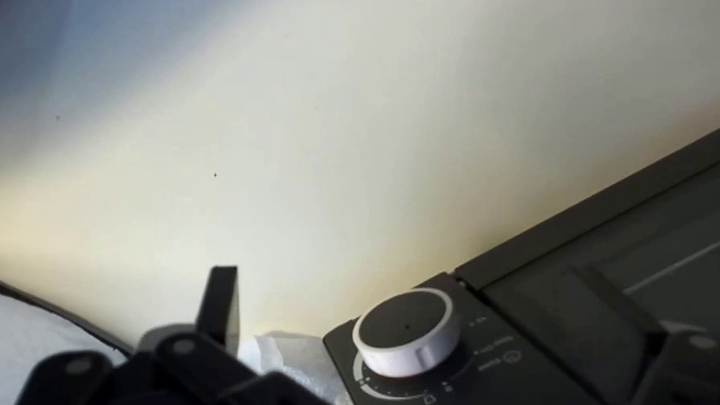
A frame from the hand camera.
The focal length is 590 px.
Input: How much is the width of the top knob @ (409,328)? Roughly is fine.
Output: My estimate is 39 millimeters.
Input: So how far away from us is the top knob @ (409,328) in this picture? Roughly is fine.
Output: 226 millimeters or so.
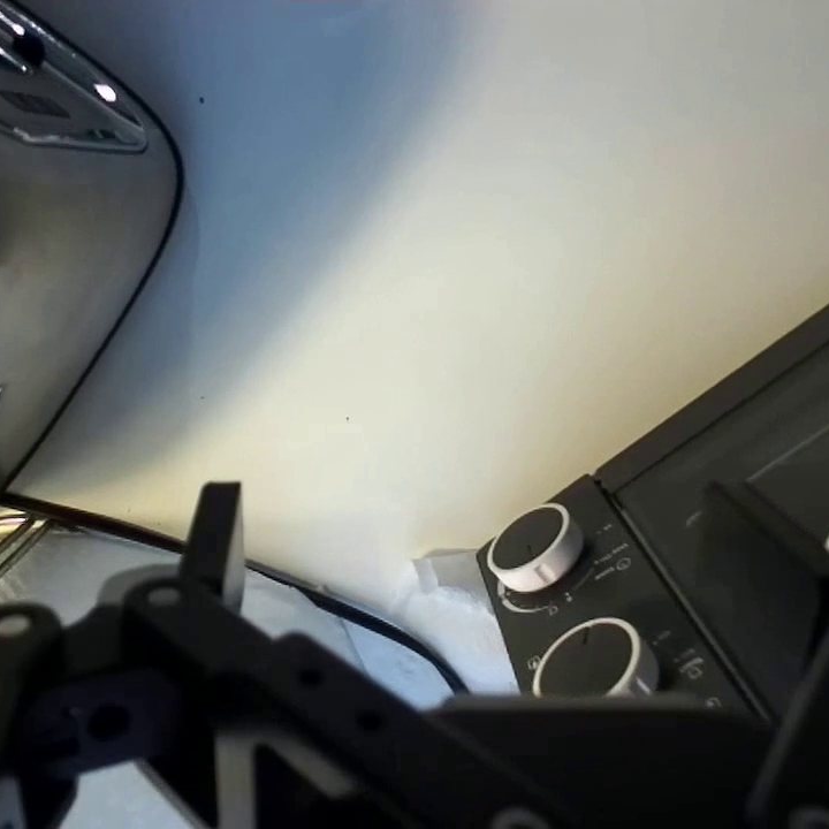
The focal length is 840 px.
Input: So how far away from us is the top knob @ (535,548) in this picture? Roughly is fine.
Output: 356 millimeters or so.
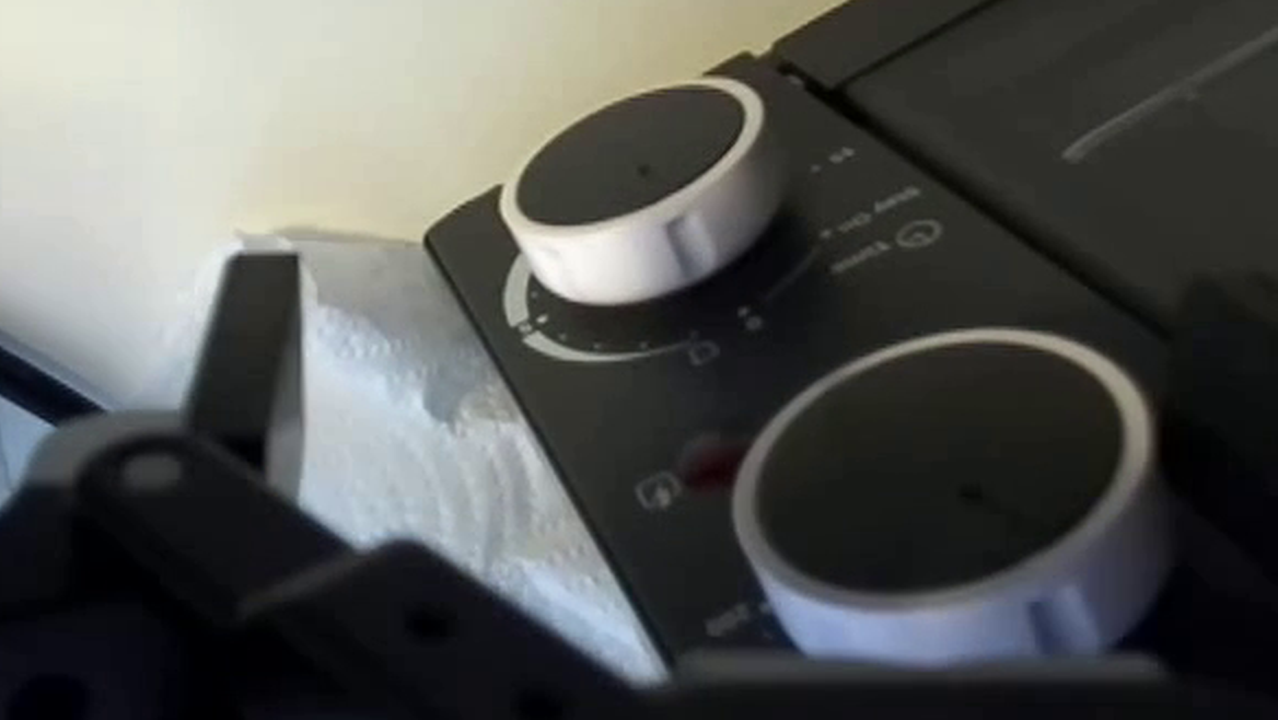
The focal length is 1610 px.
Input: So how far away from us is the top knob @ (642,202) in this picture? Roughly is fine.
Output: 224 millimeters or so.
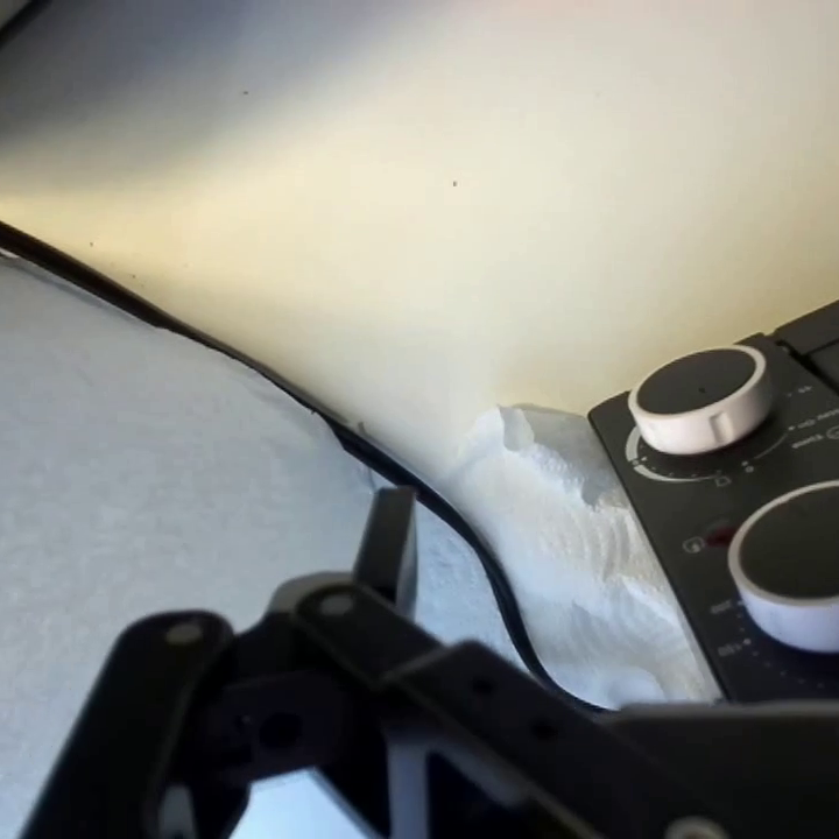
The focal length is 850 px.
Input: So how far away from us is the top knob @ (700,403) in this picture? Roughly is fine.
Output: 242 millimeters or so.
